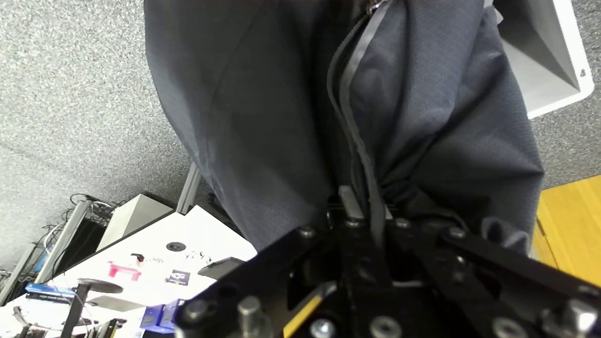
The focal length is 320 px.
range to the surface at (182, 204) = 1.1 m
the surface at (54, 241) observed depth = 2.8 m
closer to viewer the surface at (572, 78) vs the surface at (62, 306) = the surface at (572, 78)
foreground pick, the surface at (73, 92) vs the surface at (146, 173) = the surface at (73, 92)
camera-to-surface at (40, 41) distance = 1.4 m
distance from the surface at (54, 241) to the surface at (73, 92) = 1.8 m
